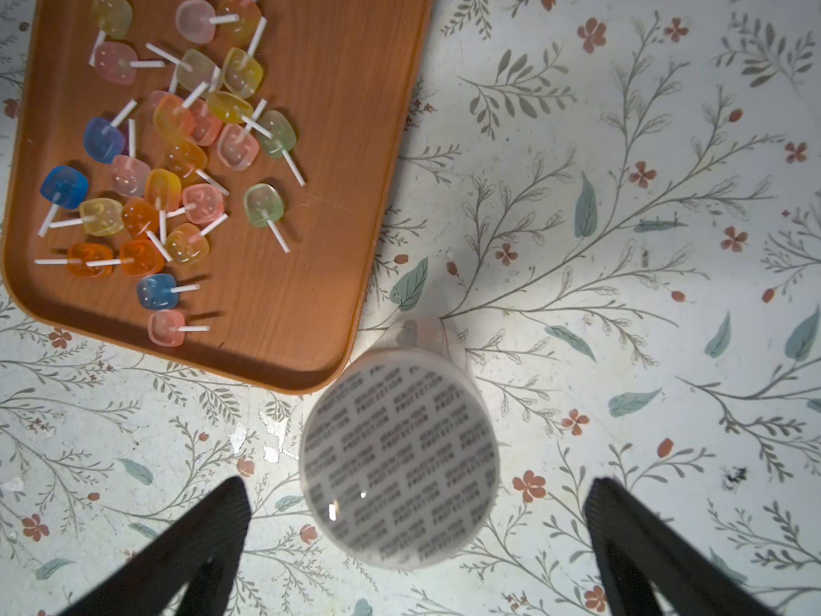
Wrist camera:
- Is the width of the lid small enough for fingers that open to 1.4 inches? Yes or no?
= No
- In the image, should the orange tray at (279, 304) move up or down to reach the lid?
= down
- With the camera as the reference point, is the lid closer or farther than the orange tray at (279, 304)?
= closer
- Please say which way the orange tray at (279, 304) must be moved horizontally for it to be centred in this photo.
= right
